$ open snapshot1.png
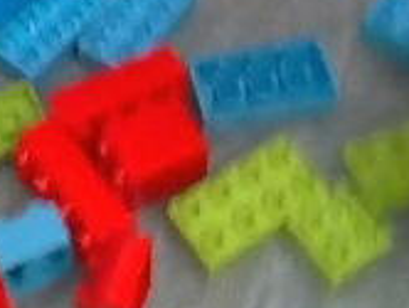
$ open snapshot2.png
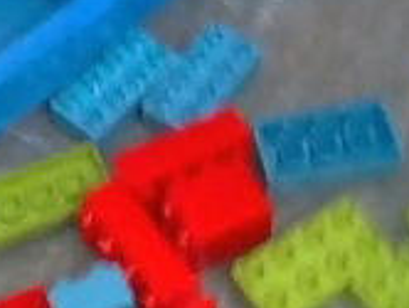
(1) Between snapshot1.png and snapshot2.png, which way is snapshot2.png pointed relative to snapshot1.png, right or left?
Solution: Left.
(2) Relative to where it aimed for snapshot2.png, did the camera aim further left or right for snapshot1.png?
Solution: Right.
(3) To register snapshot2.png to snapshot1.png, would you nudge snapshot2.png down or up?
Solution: Up.
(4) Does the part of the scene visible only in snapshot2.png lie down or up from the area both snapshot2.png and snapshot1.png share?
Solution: Up.
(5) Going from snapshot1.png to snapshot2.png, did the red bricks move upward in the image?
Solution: No.
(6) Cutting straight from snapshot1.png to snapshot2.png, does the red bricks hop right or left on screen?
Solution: Right.
